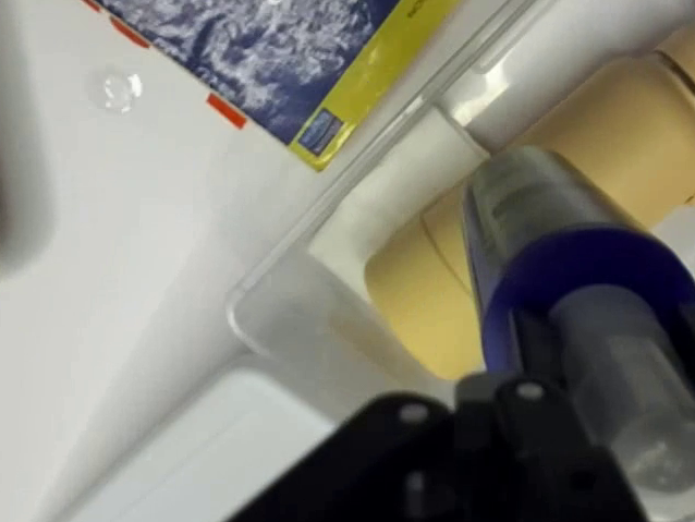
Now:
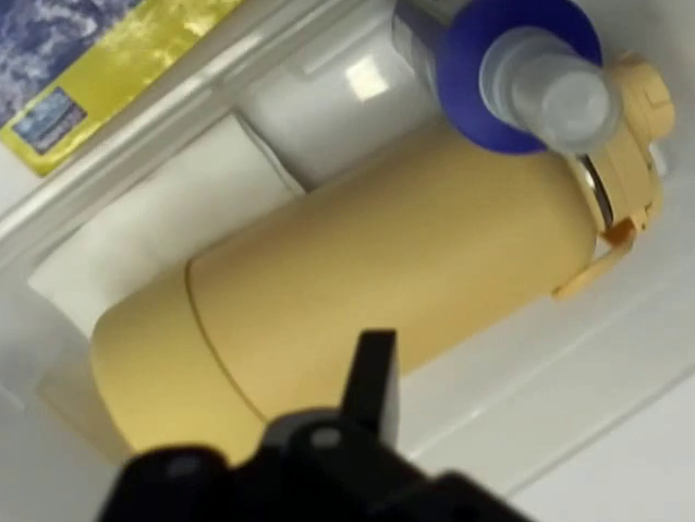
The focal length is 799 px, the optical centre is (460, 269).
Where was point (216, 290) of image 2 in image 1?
[446, 229]
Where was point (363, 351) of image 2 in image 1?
on the gripper
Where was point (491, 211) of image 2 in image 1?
[635, 143]
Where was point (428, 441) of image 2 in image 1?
hidden
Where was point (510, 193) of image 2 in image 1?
[647, 127]
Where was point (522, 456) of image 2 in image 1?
hidden
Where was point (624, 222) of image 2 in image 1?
out of view
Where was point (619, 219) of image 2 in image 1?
out of view
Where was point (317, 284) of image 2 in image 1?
hidden
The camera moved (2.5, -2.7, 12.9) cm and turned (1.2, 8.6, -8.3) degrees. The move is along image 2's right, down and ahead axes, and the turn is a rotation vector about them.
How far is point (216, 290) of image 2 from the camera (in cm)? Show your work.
In image 1: (446, 229)
Lens distortion: small
With the camera's turn undone = (446, 229) rotated by (-1.2, -8.6, 8.3) degrees = (330, 235)
Disparity in x = 330 - 216 = 114 px
Pixels from centre = 330 - 460 = -130 px
Depth = (focal length * move right - pixels from centre * move ahead) / disparity = (799 * 2.5 - (-130) * 12.9) / 114 = (1997.5 - (-1677)) / 114 = 3674.5 / 114 = 32.2 cm
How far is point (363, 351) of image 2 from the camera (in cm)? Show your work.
In image 1: it moves with the camera, so can't triangulate
Depth ≈ 14.5 cm
